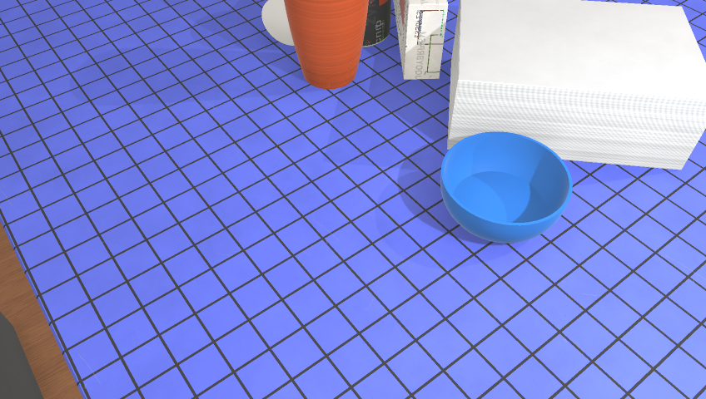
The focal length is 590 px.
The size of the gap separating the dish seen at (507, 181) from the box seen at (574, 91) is 1.3 centimeters.
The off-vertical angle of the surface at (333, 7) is 3 deg.
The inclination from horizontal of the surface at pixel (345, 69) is 80 deg.
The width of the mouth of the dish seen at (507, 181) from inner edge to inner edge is 10.7 centimeters.
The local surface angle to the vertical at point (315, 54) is 8 deg.
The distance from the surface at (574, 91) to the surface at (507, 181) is 10.1 centimeters.
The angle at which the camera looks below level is 49 deg.
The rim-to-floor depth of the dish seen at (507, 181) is 3.9 centimeters.
